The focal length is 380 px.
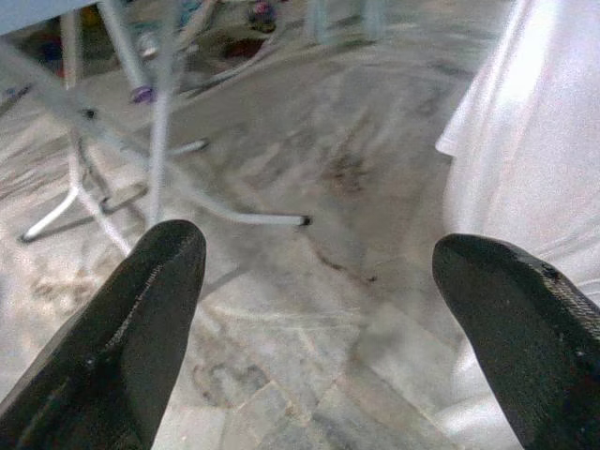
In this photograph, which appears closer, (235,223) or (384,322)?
(384,322)

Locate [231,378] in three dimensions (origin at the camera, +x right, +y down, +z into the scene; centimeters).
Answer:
(-15.4, 32.1, 79.3)

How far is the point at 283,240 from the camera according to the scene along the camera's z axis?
1.00 m

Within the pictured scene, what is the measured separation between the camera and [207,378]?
0.80 meters

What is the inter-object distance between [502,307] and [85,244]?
1131mm

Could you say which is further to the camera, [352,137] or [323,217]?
[352,137]

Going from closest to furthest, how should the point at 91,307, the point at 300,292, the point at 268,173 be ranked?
the point at 91,307
the point at 300,292
the point at 268,173

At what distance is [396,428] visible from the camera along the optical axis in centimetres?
72.3

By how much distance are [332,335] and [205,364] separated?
0.920ft

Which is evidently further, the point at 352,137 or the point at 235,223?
the point at 352,137

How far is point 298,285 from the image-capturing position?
921 mm

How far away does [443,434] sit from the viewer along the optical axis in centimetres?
72.4

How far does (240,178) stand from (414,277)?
0.58 metres

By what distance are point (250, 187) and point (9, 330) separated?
681 mm

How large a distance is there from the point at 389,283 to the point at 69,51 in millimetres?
860

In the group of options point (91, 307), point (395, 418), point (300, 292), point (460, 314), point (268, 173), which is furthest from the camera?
point (268, 173)

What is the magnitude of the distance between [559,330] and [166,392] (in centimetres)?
7.6

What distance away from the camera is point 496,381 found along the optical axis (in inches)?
3.02

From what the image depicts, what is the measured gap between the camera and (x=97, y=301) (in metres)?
0.07

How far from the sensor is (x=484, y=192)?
1.278 feet

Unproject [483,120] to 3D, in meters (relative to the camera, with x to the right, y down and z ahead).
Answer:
(0.175, -0.102, 0.371)

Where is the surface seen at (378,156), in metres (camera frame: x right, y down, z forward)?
(0.233, -0.217, 1.201)

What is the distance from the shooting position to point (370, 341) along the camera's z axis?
2.726 feet
